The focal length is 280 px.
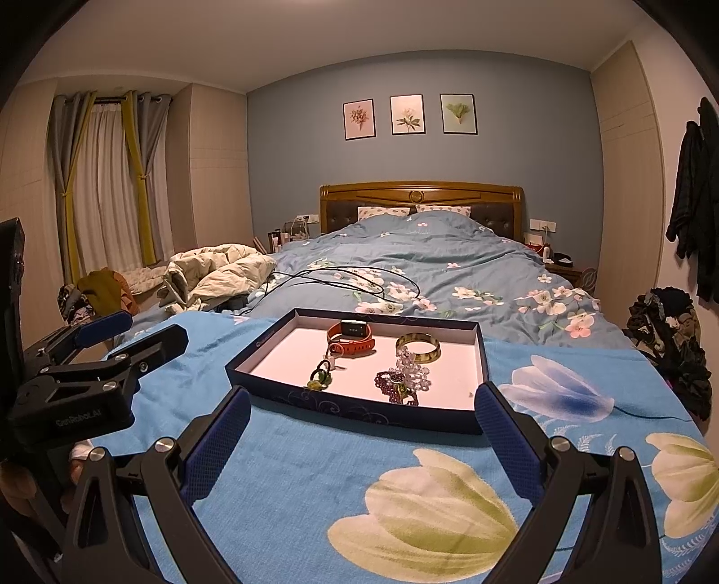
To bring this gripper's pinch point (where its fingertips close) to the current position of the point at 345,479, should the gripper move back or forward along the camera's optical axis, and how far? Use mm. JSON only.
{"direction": "forward", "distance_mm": 70}

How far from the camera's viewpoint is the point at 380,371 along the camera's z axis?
0.334 meters

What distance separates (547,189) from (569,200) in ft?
0.770

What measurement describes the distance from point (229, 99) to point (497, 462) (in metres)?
3.430

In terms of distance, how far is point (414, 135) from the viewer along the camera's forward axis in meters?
2.017

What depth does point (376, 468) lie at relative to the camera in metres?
0.209

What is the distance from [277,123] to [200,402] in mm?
3022

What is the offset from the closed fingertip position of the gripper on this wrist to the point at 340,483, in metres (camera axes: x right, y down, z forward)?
(-0.018, 0.105, 0.066)

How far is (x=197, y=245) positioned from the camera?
222.3 centimetres

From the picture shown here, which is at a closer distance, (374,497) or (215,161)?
(374,497)

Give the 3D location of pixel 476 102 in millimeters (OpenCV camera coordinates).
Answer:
(985, -1787, 1697)

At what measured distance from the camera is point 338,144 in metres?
2.262

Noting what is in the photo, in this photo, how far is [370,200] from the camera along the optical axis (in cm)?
229.4

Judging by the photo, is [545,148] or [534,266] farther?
[545,148]

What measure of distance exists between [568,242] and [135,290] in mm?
3653

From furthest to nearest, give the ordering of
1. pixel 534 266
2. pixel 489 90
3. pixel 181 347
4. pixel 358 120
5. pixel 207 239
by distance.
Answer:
pixel 207 239
pixel 358 120
pixel 489 90
pixel 534 266
pixel 181 347

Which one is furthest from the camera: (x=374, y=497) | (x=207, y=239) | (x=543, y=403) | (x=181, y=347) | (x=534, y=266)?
(x=207, y=239)

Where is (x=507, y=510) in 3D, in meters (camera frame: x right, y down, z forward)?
(0.112, 0.152, 0.148)

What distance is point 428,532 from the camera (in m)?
0.146

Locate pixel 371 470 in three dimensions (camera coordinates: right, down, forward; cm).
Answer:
(0.9, 13.5, 20.7)

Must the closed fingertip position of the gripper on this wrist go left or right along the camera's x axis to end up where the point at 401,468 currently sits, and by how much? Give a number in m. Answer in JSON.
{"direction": "right", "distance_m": 0.034}

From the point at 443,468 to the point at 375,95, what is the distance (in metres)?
2.739

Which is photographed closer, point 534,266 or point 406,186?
point 534,266

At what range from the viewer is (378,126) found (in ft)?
6.821

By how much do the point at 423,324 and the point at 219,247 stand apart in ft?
3.240

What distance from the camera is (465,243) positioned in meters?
1.445

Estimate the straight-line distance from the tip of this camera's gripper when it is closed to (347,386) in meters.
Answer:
0.194
